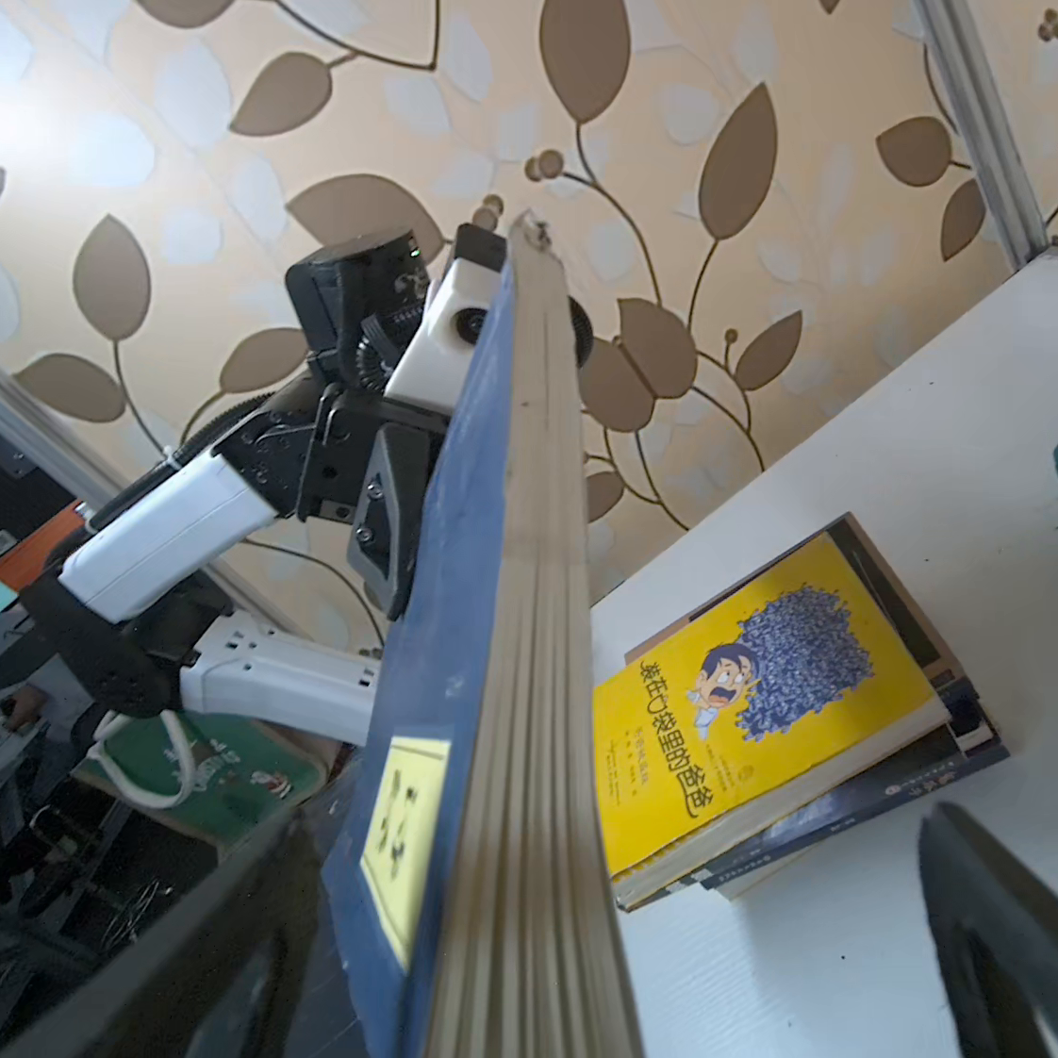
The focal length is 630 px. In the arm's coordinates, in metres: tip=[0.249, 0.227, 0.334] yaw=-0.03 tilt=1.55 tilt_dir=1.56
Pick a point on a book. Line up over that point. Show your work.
Book: at (782, 688)
Going straight down, the gripper lands at: (609, 847)
Error right in the picture: about -0.028 m (as if seen from straight overhead; perspective puts the point's pixel right of the landing spot)
Error up in the picture: about 0.228 m
Picture right, in the arm's axes = (cos(yaw), sin(yaw)) = (cos(-0.03), sin(-0.03)) = (1.000, -0.030)
Picture up, in the arm's axes = (-sin(yaw), cos(yaw)) = (0.030, 1.000)
Move = error right * picture right + error up * picture up = -0.028 * (1.000, -0.030) + 0.228 * (0.030, 1.000) = (-0.021, 0.229) m
Target = tip + move = (0.249, 0.227) + (-0.021, 0.229) = (0.228, 0.456) m
Distance to move = sqrt((-0.021)^2 + 0.229^2) = 0.230 m
Lined up already (within 0.02 m)? 0.230 >= 0.02, so no
